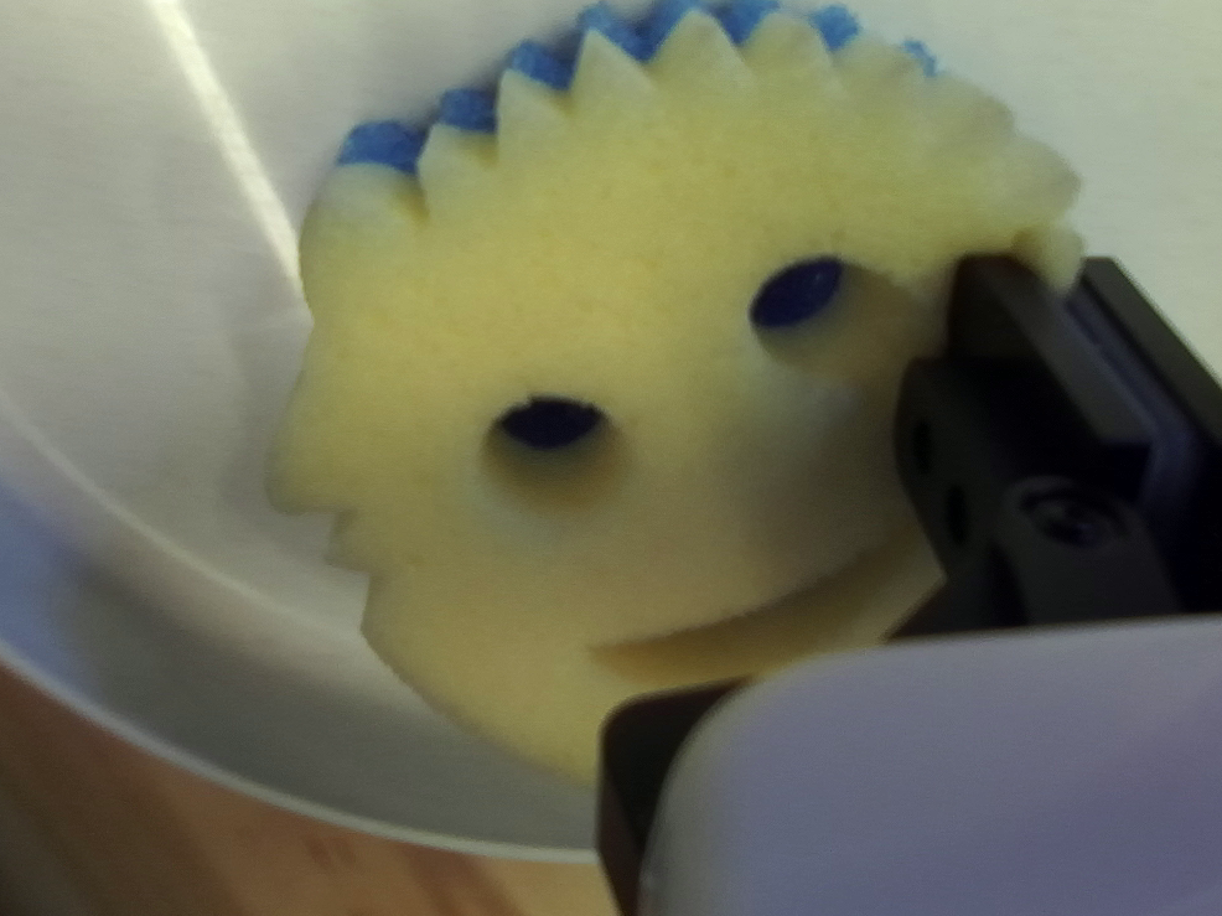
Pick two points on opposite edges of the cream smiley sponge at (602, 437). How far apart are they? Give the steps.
True size ≈ 10.1 cm
Opposite edges: (472, 729), (793, 14)
Apparent size = √((793 - 472)² + (729 - 14)²) = 784 px
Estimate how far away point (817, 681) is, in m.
0.079
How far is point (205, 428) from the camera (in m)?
0.200
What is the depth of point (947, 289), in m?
0.152
